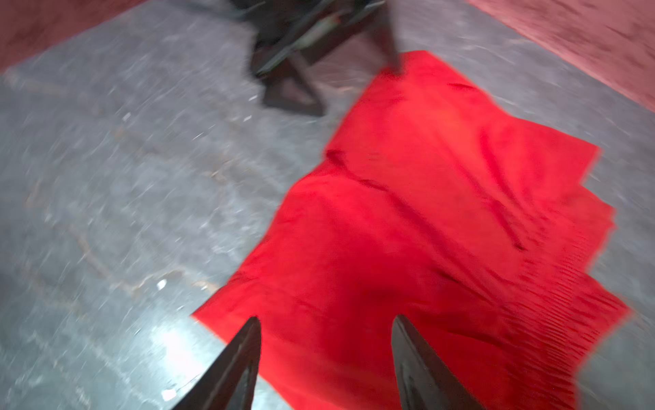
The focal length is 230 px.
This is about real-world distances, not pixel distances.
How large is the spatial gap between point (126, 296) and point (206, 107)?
200 millimetres

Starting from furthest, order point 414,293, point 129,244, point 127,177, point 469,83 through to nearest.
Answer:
1. point 469,83
2. point 127,177
3. point 129,244
4. point 414,293

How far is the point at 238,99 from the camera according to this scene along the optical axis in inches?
11.09

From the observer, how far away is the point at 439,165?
0.750 ft

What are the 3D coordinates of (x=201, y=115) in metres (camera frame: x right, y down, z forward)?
(-0.144, -0.093, 0.270)

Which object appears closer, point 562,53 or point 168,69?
point 168,69

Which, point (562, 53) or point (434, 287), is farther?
point (562, 53)

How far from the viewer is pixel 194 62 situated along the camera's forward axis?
298 millimetres

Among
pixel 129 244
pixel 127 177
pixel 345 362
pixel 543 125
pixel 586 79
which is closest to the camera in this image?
pixel 345 362

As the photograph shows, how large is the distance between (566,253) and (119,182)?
449mm

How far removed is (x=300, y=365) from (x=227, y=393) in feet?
0.384

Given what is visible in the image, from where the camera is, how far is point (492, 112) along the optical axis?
0.846 ft

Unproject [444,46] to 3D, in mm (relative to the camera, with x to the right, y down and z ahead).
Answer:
(176, -208, 334)

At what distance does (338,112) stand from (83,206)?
28.2cm

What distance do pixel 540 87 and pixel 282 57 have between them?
36.0 centimetres

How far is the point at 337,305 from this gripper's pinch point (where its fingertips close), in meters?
0.096

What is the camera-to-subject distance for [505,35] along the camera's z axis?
0.350 metres

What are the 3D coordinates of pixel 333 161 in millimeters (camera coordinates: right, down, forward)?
(9, -35, 224)

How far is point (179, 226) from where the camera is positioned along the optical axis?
225mm

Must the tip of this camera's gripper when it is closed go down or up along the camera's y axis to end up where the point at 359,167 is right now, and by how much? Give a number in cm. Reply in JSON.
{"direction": "up", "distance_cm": 7.9}

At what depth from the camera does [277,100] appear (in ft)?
0.752

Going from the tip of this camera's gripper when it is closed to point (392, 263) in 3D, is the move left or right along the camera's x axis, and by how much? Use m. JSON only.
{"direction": "right", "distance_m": 0.061}

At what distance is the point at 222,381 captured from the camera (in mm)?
65

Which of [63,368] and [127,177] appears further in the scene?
[127,177]

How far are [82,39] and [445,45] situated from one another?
19.58 inches

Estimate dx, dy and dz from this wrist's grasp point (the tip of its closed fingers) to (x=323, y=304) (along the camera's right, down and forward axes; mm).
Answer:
(1, 28, 90)

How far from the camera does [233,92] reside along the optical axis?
0.284 m
